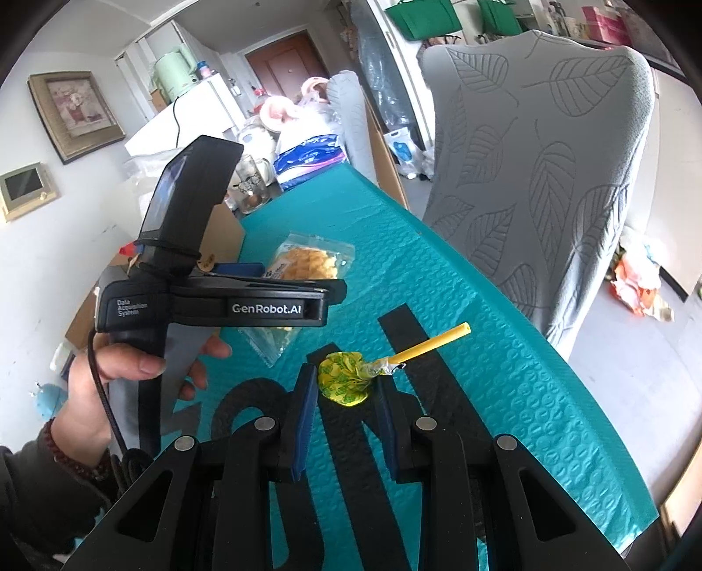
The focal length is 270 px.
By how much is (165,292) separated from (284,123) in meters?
0.57

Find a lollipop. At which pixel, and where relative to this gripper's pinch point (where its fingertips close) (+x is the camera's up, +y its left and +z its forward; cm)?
(346, 380), offset (0.3, 0.1, -2.1)

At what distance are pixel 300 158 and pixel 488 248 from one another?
1.251 ft

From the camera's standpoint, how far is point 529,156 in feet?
0.83

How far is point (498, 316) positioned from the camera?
153mm

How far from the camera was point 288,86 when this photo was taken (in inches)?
110.60

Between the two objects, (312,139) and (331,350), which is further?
(312,139)

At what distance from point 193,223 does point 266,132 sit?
560 millimetres

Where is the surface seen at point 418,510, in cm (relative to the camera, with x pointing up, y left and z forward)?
(-10.3, -3.6, 9.9)

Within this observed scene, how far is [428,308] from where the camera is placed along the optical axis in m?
0.18

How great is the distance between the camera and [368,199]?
12.97 inches

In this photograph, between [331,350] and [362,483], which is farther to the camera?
[331,350]

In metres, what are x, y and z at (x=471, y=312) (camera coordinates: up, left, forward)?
(-0.008, -0.084, 0.165)

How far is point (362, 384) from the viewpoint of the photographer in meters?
0.11

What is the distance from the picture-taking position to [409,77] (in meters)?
1.34

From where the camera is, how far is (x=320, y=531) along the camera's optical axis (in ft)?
0.36

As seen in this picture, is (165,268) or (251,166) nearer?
(165,268)

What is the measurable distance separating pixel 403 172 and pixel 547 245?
6.416ft
